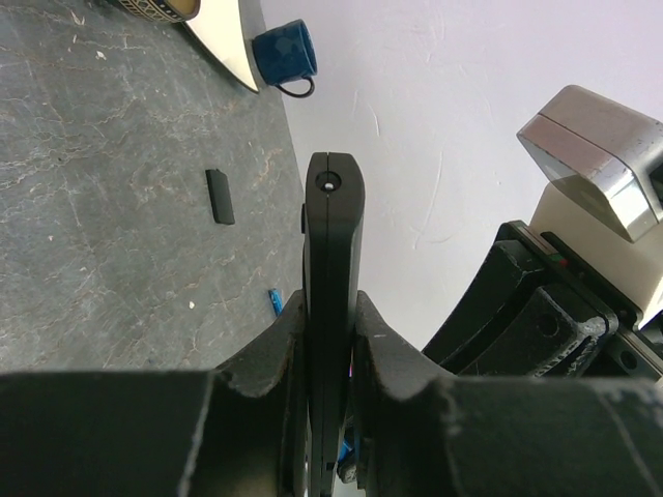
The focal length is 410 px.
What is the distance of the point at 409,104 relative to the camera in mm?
779

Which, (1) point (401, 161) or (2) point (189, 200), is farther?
(1) point (401, 161)

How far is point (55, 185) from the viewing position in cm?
23.5

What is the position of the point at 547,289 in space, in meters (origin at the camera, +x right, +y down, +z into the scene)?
(0.074, 0.014, 0.143)

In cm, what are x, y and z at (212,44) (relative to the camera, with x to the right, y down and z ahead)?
(-14.6, -24.0, 47.1)

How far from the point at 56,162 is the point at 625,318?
0.295m

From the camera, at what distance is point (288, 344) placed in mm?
98

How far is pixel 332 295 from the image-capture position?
0.091m

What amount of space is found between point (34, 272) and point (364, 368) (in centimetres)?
20.6

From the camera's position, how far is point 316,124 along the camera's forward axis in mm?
805

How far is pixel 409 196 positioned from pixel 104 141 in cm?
59.8

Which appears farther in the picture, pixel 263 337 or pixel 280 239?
pixel 280 239

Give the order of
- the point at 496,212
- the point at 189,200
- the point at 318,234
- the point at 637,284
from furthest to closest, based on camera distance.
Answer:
the point at 496,212
the point at 189,200
the point at 637,284
the point at 318,234

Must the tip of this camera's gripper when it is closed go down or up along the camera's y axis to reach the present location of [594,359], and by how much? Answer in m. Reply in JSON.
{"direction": "down", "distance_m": 0.020}

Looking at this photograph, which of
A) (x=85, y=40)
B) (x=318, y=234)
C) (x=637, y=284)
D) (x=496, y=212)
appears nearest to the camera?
(x=318, y=234)

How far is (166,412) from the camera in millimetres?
32

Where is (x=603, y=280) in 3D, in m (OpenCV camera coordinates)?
(0.097, 0.011, 0.147)

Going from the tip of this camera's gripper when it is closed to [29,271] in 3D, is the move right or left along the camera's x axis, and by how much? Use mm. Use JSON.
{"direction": "left", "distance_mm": 157}

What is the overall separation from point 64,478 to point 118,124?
0.326 m

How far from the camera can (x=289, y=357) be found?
9.0 cm

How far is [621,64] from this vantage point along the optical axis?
0.715 m

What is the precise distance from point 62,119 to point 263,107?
432mm

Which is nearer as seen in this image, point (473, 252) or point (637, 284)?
point (637, 284)

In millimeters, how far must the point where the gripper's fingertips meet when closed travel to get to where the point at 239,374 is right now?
72

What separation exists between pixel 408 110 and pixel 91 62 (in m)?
0.599

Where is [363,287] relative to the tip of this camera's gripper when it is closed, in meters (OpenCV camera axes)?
(0.053, 0.058, 0.678)

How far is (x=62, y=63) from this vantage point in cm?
25.9
